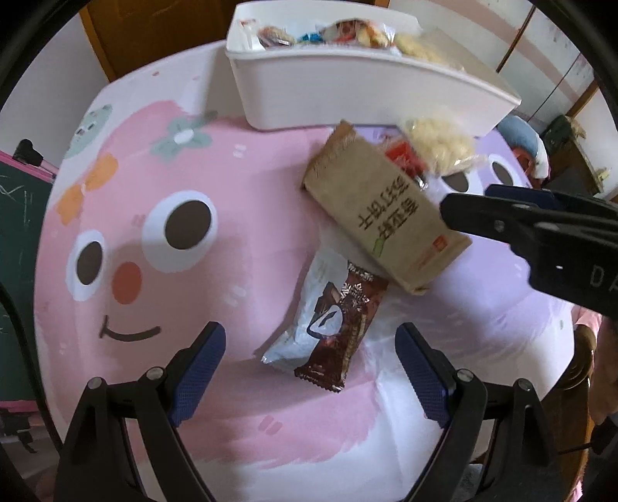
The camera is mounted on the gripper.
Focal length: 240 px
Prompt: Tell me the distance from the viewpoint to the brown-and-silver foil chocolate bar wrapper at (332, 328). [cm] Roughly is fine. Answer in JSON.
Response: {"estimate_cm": 13}

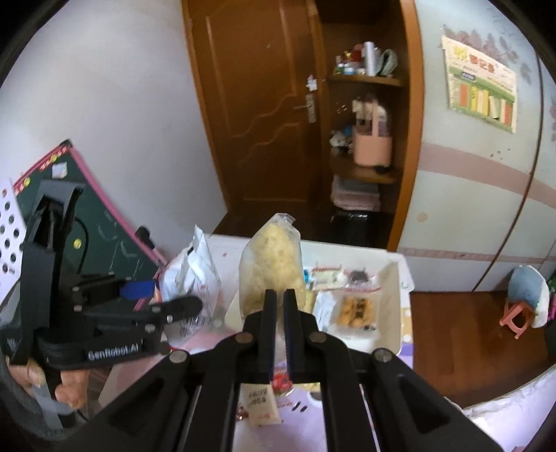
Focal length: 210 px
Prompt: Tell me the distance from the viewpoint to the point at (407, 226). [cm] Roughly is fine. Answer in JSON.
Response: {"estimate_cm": 84}

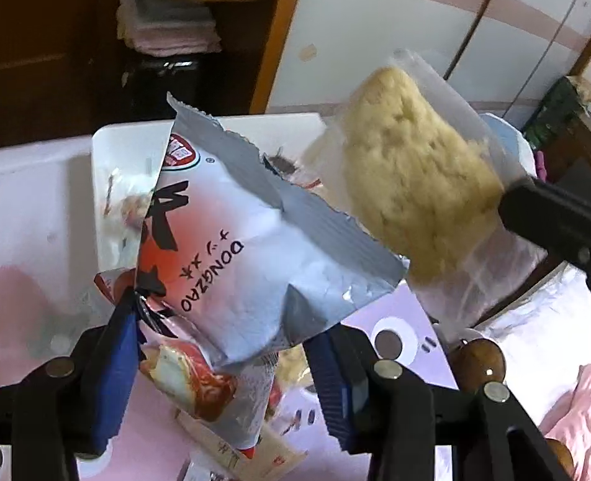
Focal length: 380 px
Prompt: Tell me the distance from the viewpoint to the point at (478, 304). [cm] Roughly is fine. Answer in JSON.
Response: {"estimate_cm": 14}

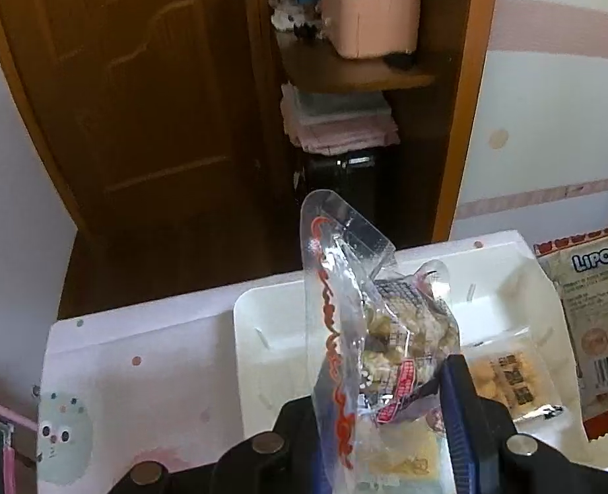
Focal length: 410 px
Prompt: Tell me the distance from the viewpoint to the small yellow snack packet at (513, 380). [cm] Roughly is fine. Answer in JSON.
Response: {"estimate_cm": 32}

